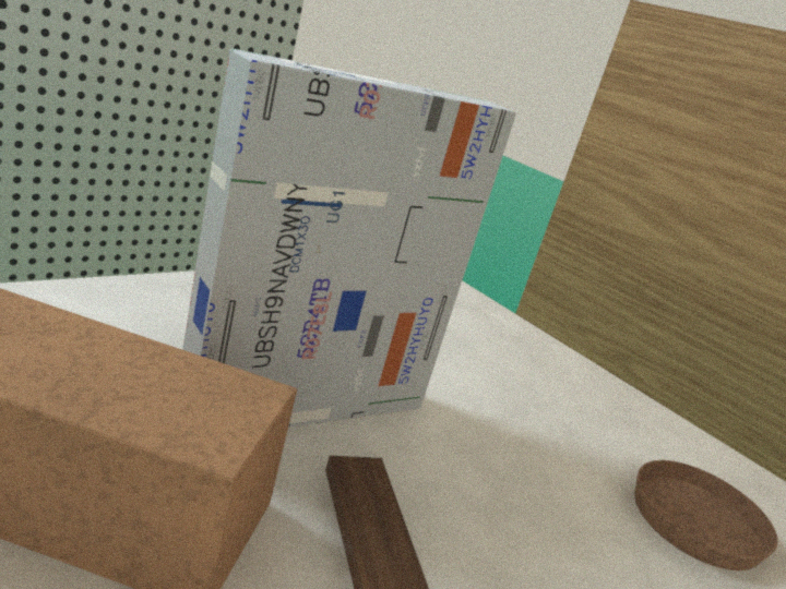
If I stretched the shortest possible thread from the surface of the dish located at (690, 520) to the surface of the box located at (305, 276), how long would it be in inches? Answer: 5.4 inches.
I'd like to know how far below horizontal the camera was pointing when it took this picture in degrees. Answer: 22°.
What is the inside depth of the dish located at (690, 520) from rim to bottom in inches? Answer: 0.4 inches.
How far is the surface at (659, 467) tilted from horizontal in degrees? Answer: 76°.
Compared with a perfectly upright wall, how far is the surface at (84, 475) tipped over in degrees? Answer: 0°.
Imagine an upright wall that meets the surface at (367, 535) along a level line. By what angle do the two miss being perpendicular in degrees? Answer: 0°.
